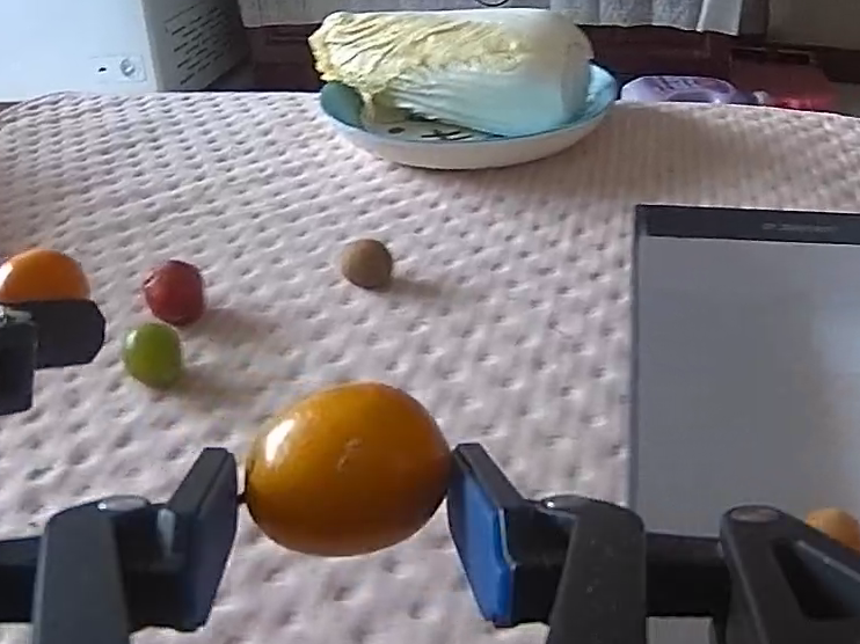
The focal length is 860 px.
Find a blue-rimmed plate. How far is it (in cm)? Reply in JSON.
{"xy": [416, 143], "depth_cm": 50.4}
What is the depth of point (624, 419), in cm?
31.4
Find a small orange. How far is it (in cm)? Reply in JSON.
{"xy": [352, 467], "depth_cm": 12.7}
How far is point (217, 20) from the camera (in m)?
2.192
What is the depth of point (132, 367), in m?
0.364
